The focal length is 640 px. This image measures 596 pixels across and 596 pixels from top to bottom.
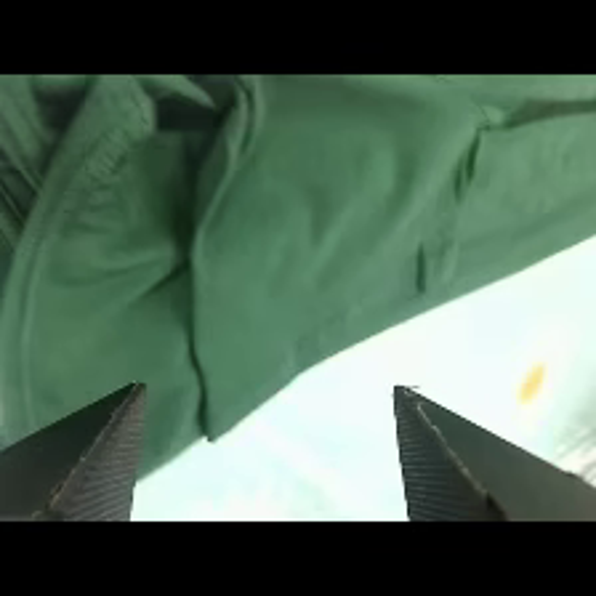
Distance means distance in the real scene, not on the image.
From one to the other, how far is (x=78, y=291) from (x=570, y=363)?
1.493ft

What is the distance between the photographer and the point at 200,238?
0.234 metres

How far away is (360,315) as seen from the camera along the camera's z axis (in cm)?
33.2

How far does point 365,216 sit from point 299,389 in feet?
0.332

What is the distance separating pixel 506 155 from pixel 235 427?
20.9 centimetres

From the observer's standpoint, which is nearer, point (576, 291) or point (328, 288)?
point (328, 288)

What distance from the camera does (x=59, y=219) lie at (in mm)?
199

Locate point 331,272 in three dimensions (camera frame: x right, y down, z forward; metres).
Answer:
(0.024, -0.016, 0.290)

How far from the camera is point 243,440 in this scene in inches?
12.72

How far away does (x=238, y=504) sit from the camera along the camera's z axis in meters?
0.338

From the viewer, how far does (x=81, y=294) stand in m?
0.219

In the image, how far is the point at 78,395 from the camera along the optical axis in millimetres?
238

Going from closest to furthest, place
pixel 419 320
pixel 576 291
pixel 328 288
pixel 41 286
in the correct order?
pixel 41 286 < pixel 328 288 < pixel 419 320 < pixel 576 291

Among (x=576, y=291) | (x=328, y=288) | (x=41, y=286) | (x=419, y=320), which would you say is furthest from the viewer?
(x=576, y=291)

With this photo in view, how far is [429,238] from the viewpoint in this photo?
342mm

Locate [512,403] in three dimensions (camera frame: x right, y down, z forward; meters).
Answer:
(0.183, 0.074, 0.500)

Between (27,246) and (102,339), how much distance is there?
0.051 metres

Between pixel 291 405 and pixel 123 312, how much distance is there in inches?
5.10

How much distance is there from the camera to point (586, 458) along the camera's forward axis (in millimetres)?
656

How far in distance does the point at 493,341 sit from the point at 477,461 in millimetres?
379

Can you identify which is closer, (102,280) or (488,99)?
(102,280)

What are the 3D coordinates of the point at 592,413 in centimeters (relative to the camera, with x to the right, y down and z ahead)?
(30.4, 10.2, 61.7)
